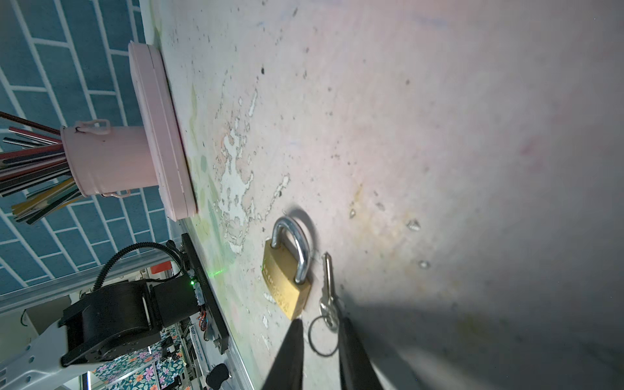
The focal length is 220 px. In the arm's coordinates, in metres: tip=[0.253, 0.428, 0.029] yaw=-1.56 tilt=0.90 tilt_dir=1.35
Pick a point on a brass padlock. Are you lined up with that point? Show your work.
Brass padlock: at (285, 287)
Going straight down, the gripper lands at: (334, 316)
Error right in the image ~ -0.027 m
Error up in the image ~ 0.003 m
Image right, in the arm's axes = (cos(yaw), sin(yaw)) = (cos(-1.56), sin(-1.56)) = (0.011, -1.000)
Image up, in the arm's axes = (-sin(yaw), cos(yaw)) = (1.000, 0.011)
Move = error right * image right + error up * image up = -0.027 * (0.011, -1.000) + 0.003 * (1.000, 0.011) = (0.003, 0.027) m
Target = tip + move = (0.253, 0.428) + (0.003, 0.027) = (0.256, 0.455) m
Distance to move = sqrt(0.003**2 + 0.027**2) = 0.027 m
Lined up (within 0.02 m)? 0.027 >= 0.02, so no
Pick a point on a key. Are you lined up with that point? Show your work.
Key: at (327, 270)
Going straight down, the gripper lands at: (334, 316)
Error right in the image ~ -0.005 m
Error up in the image ~ 0.020 m
Image right, in the arm's axes = (cos(yaw), sin(yaw)) = (cos(-1.56), sin(-1.56)) = (0.011, -1.000)
Image up, in the arm's axes = (-sin(yaw), cos(yaw)) = (1.000, 0.011)
Move = error right * image right + error up * image up = -0.005 * (0.011, -1.000) + 0.020 * (1.000, 0.011) = (0.020, 0.005) m
Target = tip + move = (0.253, 0.428) + (0.020, 0.005) = (0.273, 0.433) m
Distance to move = sqrt(0.020**2 + 0.005**2) = 0.021 m
Lined up (within 0.02 m)? 0.021 >= 0.02, so no
